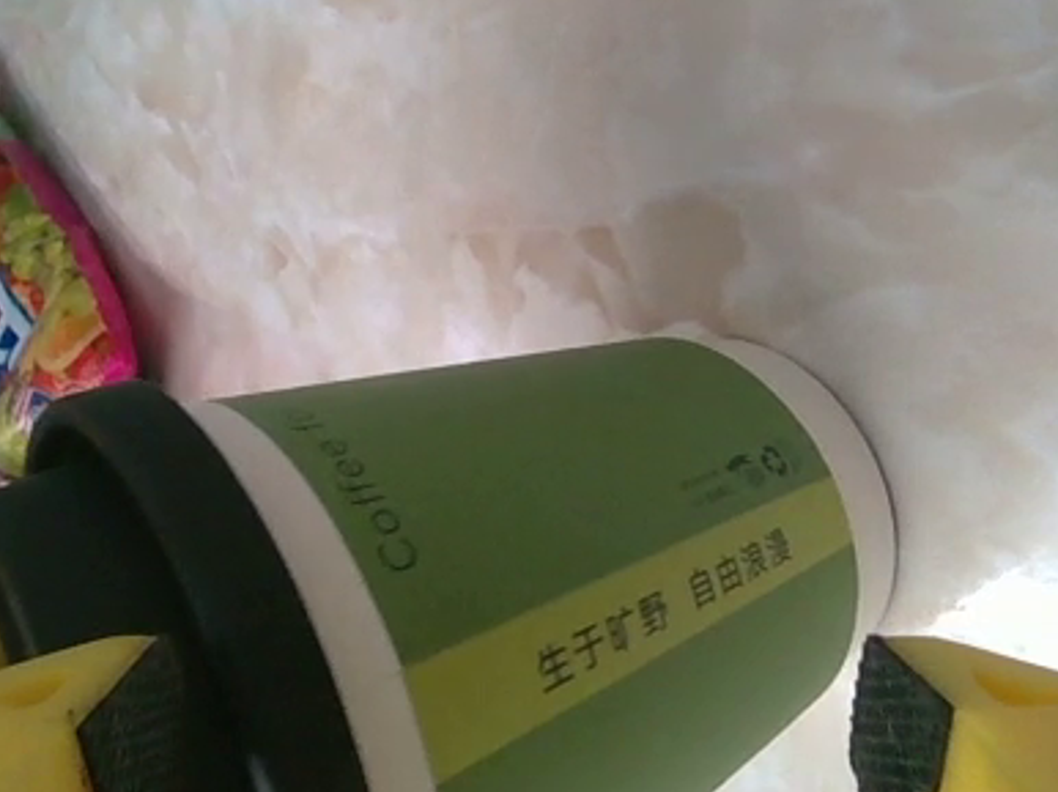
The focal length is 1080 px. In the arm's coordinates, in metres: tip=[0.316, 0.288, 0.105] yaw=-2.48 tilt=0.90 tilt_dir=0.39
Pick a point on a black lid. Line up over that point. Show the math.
Black lid: pixel (127, 533)
Where the gripper would land: (1032, 433)
Gap right in the image ~ -0.039 m
Gap up in the image ~ 0.007 m (measured in the arm's xy plane; from this camera angle, the point appears below the landing spot)
Image right, in the arm's axes = (cos(yaw), sin(yaw)) = (cos(-2.48), sin(-2.48)) = (-0.789, -0.614)
Image up, in the arm's axes = (-sin(yaw), cos(yaw)) = (0.614, -0.789)
Move = gap right * image right + gap up * image up = -0.039 * (-0.789, -0.614) + 0.007 * (0.614, -0.789) = (0.035, 0.018) m
Target = tip + move = (0.316, 0.288) + (0.035, 0.018) = (0.351, 0.306) m
Distance to move = sqrt(0.035**2 + 0.018**2) = 0.039 m
Lined up before moving (within 0.02 m)? 0.039 >= 0.02, so no
